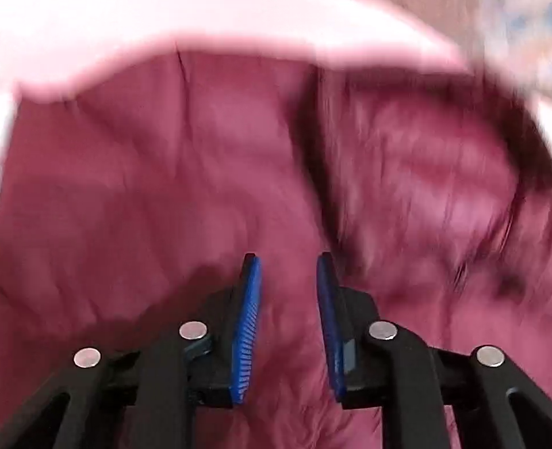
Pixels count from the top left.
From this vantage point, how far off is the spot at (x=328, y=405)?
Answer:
5.6 in
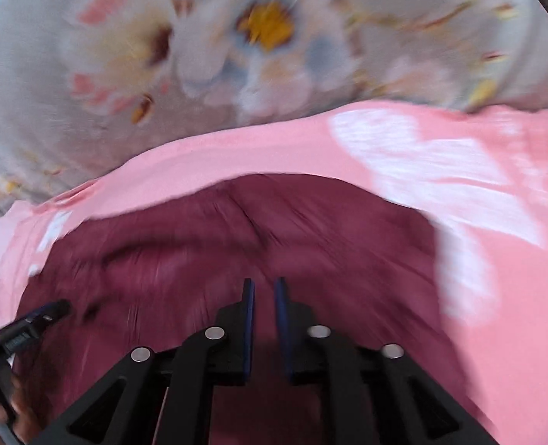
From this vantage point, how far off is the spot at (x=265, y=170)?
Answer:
10.0 in
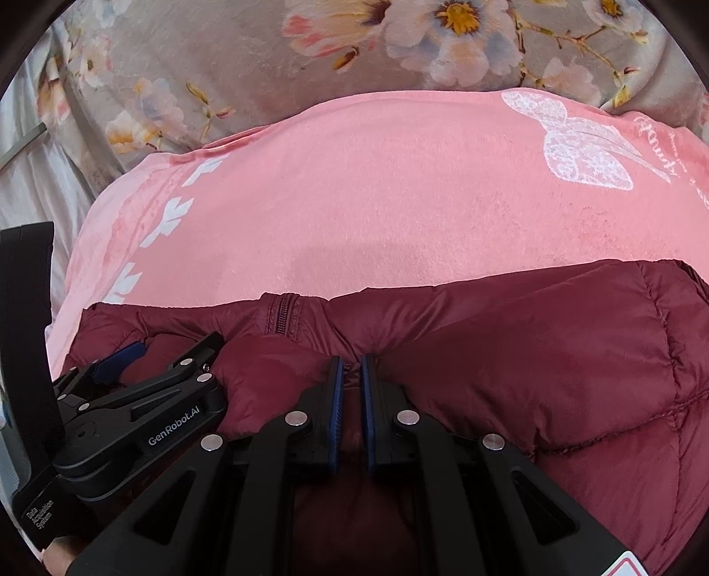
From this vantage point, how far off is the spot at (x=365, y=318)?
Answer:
5.1 in
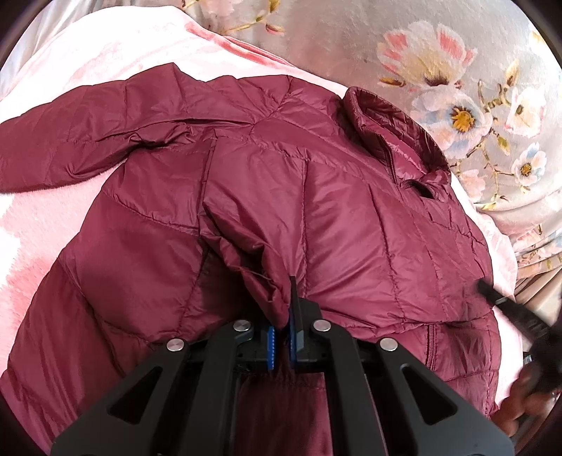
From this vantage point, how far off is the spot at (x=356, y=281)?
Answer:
4.9 in
